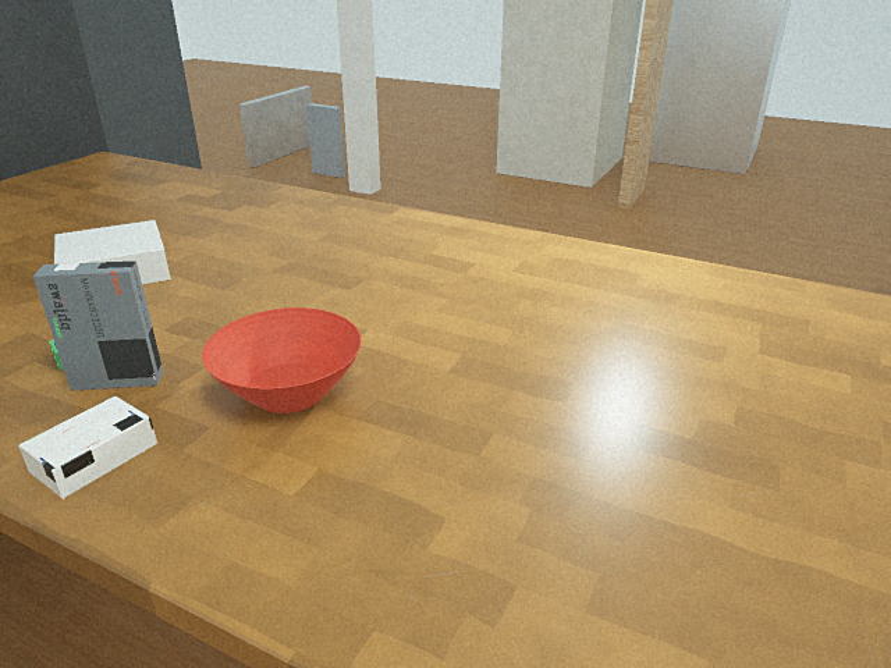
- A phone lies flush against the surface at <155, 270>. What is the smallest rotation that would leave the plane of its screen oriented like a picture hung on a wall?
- 0°
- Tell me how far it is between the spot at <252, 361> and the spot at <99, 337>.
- 13.5 centimetres
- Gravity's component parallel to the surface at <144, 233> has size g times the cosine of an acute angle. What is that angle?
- 90°
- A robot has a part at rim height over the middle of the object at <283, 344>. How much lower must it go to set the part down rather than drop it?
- 4.5 centimetres
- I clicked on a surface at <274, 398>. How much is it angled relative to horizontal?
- 56°
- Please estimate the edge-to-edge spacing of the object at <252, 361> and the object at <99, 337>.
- 5.8 centimetres
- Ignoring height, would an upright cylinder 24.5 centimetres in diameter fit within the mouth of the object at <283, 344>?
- No
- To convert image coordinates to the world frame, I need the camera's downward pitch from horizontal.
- 30°
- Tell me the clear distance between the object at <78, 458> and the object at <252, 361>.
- 5.8 centimetres
